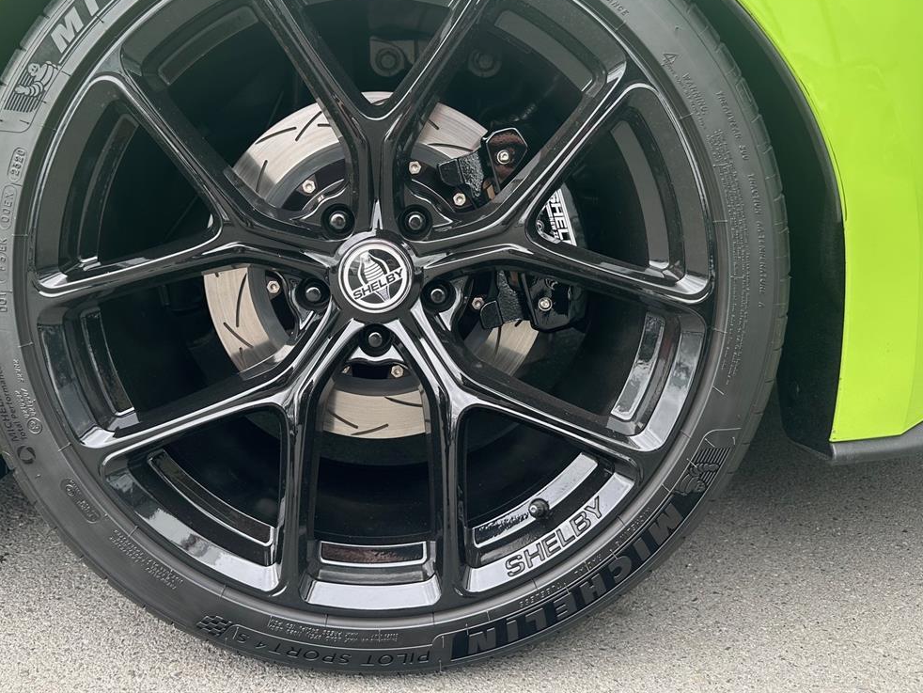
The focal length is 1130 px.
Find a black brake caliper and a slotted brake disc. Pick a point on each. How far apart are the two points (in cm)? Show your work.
Black brake caliper: pixel (551, 225), depth ≈ 112.6 cm
Slotted brake disc: pixel (256, 291), depth ≈ 111.4 cm
Difference in the image plane ≈ 30.1 cm
Depth difference = 112.6 - 111.4 = 1.2 cm
Distance = sqrt(difference in the image plane^2 + depth difference^2) = sqrt(30.1^2 + 1.2^2) = 30.1 cm
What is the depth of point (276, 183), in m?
1.086
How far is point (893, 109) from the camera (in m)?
0.956
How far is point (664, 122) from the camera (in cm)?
97.6
